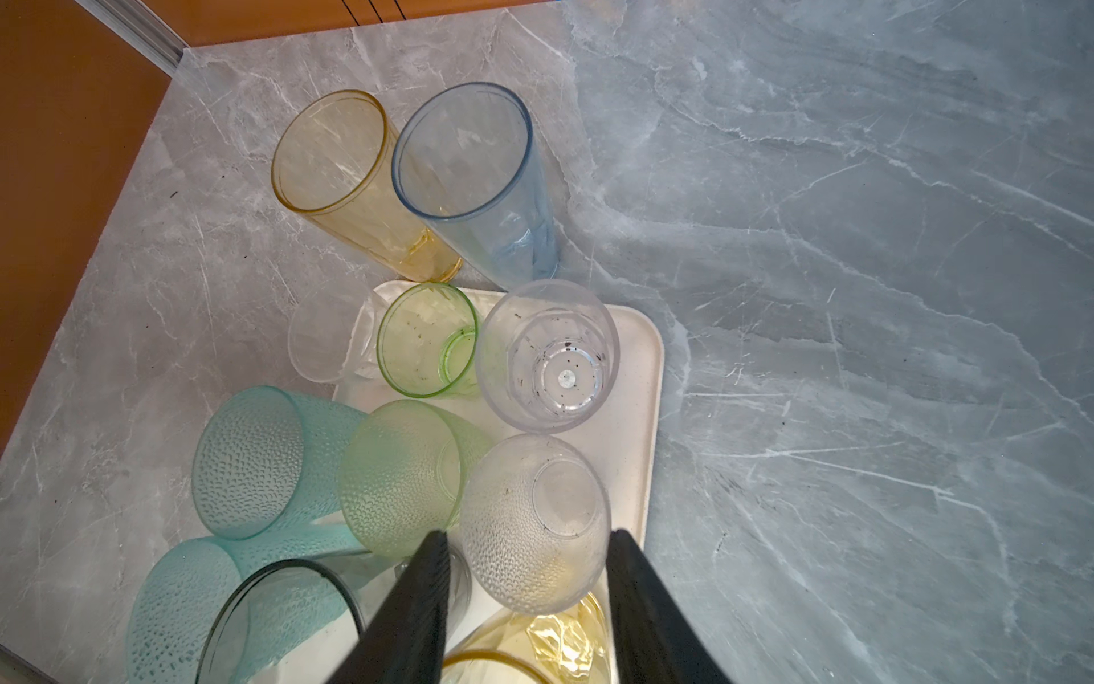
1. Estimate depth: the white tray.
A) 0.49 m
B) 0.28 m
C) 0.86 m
B
